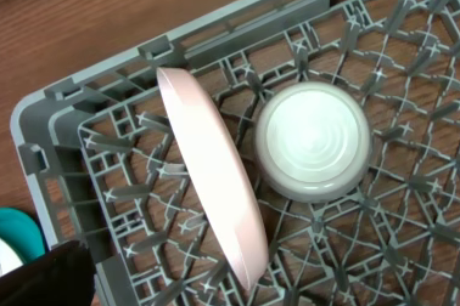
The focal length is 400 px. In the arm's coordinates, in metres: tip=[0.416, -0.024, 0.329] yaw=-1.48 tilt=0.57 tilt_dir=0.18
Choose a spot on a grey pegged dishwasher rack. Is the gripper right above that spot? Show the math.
Grey pegged dishwasher rack: pixel (62, 145)
Where the gripper would land: (295, 199)
Gap right in the picture ≈ -0.242 m
Gap up in the picture ≈ 0.049 m
Picture right, in the arm's axes = (cos(yaw), sin(yaw)) = (cos(-1.48), sin(-1.48)) = (0.091, -0.996)
Picture up, in the arm's axes = (-sin(yaw), cos(yaw)) = (0.996, 0.091)
Move = gap right × picture right + gap up × picture up = -0.242 × (0.091, -0.996) + 0.049 × (0.996, 0.091) = (0.027, 0.245) m
New position = tip + move = (0.416, -0.024) + (0.027, 0.245) = (0.443, 0.221) m
Length of the move = √(0.027² + 0.245²) = 0.246 m
Lined up (within 0.02 m)? 0.246 ≥ 0.02, so no
